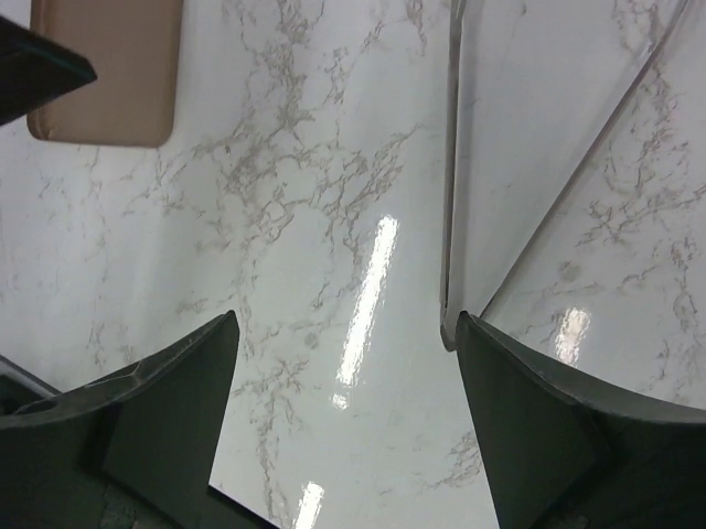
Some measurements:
Estimate how far the spot at pixel (487, 241) lies from the spot at pixel (458, 114) in the physical scene. (in cm)
9.1
Which would the camera see as farther away: the spot at pixel (377, 22) or the spot at pixel (131, 373)?
spot at pixel (377, 22)
Seen from the camera, which is farther off, the spot at pixel (249, 511) or the spot at pixel (686, 325)?
spot at pixel (249, 511)
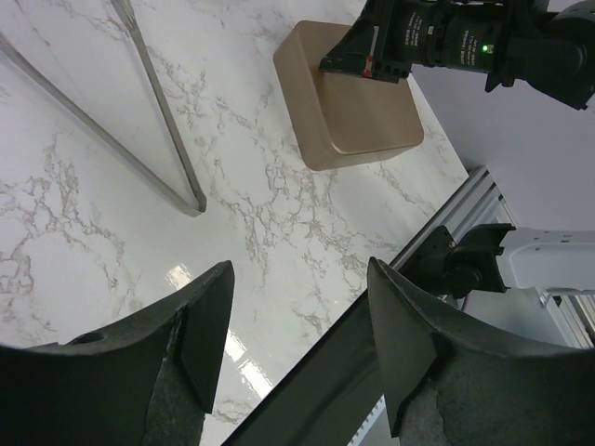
Estimate how far the spot at pixel (359, 229) lies from the spot at pixel (6, 333) in the physical scene. (in cm)
40.9
Which would the camera see as farther away: the spot at pixel (6, 333) or the spot at pixel (327, 348)?
spot at pixel (327, 348)
Seen from the camera, which is farther off, the spot at pixel (245, 350) or the spot at pixel (431, 412)?
spot at pixel (245, 350)
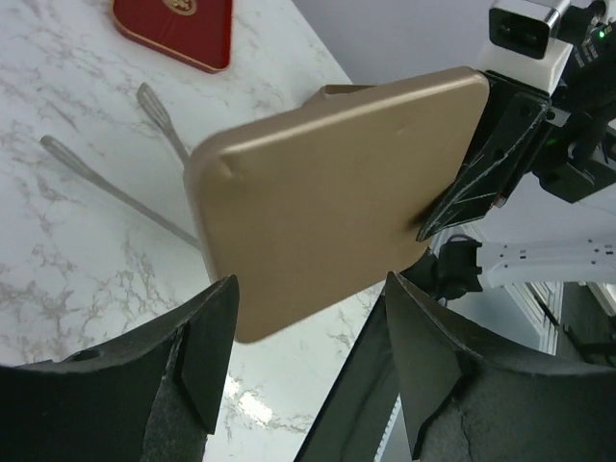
Estimate how far the spot at pixel (321, 263) lies from the spot at pixel (15, 221) in the physical scene. (in cm)
32.3
Which would the camera see as farther away: the spot at pixel (346, 240) or the spot at pixel (6, 278)?
spot at pixel (6, 278)
Seen from the camera, which is farther off, the spot at pixel (259, 256) or the spot at pixel (15, 221)?
spot at pixel (15, 221)
